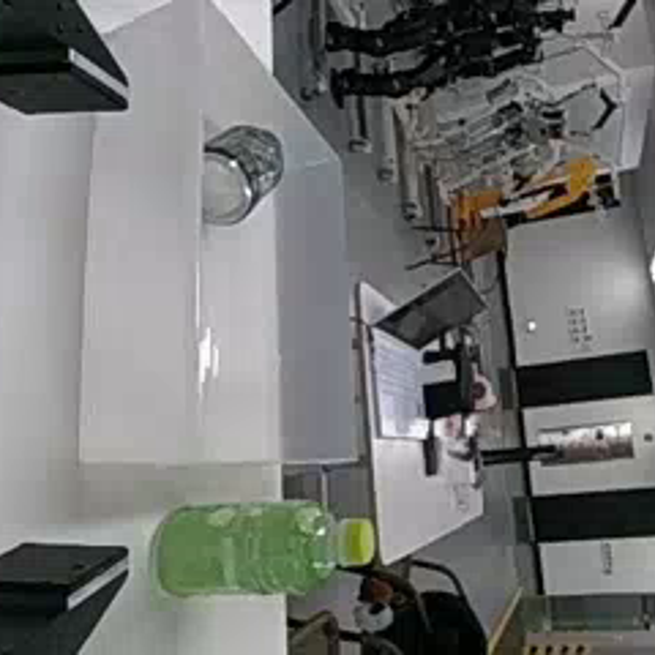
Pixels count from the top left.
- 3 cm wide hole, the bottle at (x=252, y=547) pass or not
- nope
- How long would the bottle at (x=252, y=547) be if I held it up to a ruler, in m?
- approximately 0.155 m
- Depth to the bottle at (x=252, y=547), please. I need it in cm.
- approximately 39.7 cm
